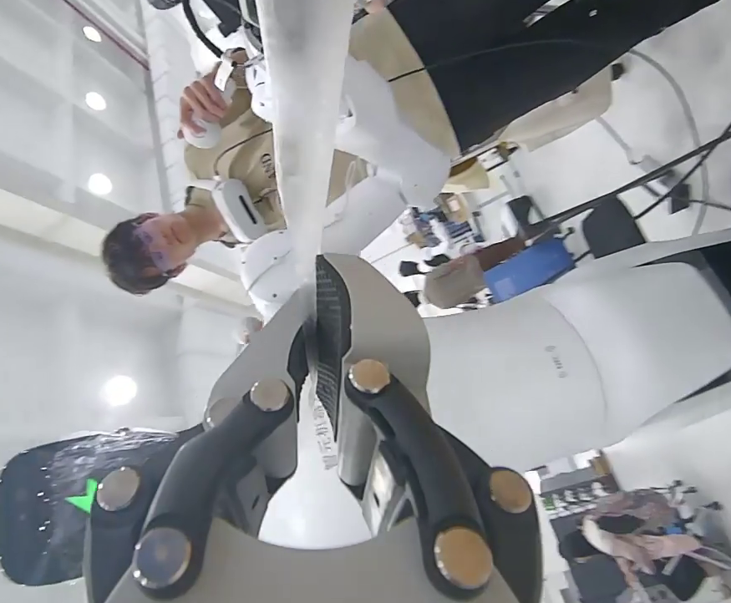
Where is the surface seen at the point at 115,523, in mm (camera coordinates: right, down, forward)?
(-40, 36, 63)

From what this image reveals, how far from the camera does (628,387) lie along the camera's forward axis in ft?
1.487

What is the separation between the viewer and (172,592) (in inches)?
2.17

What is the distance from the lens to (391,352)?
0.095 meters

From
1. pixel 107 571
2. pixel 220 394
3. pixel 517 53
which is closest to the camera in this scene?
pixel 107 571

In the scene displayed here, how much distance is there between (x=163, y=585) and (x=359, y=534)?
39.1 cm

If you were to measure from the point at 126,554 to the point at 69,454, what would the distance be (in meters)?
0.499

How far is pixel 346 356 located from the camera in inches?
3.59

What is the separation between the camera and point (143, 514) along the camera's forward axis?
65 millimetres

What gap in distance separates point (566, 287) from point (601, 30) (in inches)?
21.59

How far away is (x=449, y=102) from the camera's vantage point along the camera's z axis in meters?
0.764

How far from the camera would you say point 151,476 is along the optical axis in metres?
0.070

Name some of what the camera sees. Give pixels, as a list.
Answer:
- clear tape strip (302, 32)

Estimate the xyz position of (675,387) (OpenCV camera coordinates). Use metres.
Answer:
(0.326, 0.094, 0.444)

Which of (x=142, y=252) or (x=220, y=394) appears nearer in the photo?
(x=220, y=394)

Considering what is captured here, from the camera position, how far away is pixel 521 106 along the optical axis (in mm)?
795

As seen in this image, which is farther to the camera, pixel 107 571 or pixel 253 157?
pixel 253 157

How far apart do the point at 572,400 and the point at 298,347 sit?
43.6 cm
